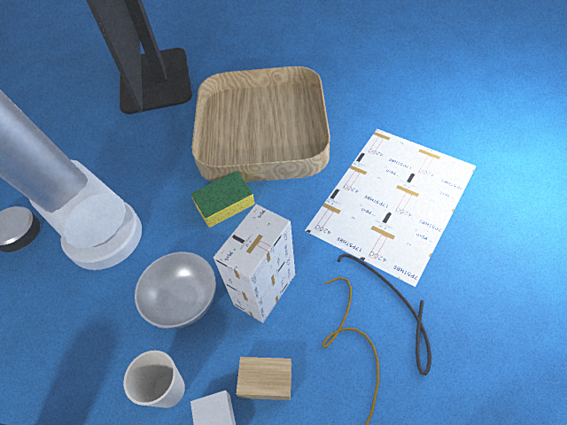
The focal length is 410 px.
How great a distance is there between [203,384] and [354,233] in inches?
13.81

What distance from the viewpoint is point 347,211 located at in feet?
2.47

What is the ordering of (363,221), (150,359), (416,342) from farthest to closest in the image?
(363,221) > (416,342) > (150,359)

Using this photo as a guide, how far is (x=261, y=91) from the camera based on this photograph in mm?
957

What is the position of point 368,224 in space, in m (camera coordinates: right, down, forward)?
(0.154, 0.022, 0.734)

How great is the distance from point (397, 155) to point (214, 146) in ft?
1.24

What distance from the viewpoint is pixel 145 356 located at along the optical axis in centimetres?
54.7

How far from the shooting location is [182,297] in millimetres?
673

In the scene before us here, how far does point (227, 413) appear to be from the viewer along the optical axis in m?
0.54

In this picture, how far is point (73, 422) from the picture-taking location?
579 mm

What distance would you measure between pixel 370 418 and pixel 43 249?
63.0cm

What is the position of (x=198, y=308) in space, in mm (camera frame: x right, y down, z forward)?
(-137, 156, 659)

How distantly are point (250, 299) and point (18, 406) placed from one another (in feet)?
1.24

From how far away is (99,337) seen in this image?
25.48 inches

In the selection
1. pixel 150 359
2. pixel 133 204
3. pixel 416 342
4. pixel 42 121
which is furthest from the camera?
pixel 42 121

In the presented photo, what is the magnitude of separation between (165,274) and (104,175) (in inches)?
11.60

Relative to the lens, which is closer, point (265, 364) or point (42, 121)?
point (265, 364)

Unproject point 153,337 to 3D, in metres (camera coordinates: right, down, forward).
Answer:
(-0.205, 0.198, 0.642)

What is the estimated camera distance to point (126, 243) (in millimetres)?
707

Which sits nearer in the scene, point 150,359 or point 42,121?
point 150,359

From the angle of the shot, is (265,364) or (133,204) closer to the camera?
(265,364)

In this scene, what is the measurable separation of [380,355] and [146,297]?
0.38m

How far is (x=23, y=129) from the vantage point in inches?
19.84
